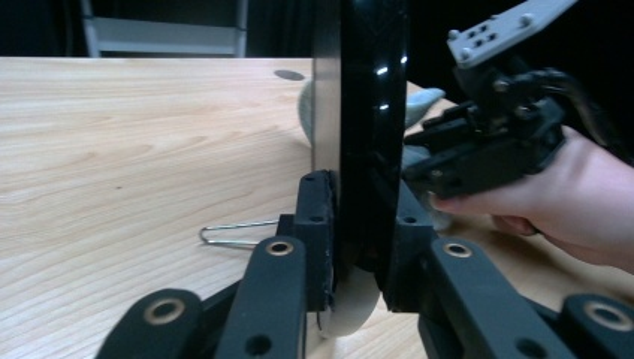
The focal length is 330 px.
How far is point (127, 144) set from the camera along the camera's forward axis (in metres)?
0.278

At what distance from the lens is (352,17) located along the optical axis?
2.51 inches

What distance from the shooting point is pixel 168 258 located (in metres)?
0.193

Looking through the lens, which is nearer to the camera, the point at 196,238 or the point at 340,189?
the point at 340,189

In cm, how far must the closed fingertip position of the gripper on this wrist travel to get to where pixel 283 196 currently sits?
15.4

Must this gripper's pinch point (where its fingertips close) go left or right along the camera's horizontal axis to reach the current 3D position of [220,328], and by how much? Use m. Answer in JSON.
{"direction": "left", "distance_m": 0.029}

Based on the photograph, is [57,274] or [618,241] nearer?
[57,274]

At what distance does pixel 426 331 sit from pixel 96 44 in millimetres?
1849

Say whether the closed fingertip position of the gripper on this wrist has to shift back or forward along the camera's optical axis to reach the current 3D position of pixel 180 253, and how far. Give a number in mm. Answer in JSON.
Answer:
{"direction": "forward", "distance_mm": 84}

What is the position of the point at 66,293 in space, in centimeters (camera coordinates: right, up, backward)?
(-12.7, -5.7, -16.3)

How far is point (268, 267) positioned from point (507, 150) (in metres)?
0.180

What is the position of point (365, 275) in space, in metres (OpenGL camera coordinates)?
(0.012, -0.025, -0.084)

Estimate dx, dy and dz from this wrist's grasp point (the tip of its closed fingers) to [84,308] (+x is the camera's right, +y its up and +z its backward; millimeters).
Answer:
(-125, -56, -45)

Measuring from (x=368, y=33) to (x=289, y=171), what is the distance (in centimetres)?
23.5

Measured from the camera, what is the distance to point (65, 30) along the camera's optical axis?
4.599 feet

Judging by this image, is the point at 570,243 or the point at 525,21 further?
the point at 570,243

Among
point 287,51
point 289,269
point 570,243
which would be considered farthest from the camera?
point 287,51

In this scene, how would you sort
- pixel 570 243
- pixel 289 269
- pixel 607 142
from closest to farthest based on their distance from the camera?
pixel 289 269 → pixel 607 142 → pixel 570 243

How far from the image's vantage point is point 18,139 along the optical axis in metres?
0.252

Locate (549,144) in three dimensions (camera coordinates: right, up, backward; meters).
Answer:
(0.142, 0.022, -0.197)

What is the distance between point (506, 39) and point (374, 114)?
14.8cm

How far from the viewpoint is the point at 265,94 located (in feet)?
1.421

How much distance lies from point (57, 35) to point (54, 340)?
1.598 metres

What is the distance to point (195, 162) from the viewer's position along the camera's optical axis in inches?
10.89

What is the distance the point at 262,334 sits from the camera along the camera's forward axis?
0.164 ft

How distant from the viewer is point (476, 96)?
7.50 inches

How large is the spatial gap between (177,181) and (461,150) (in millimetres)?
208
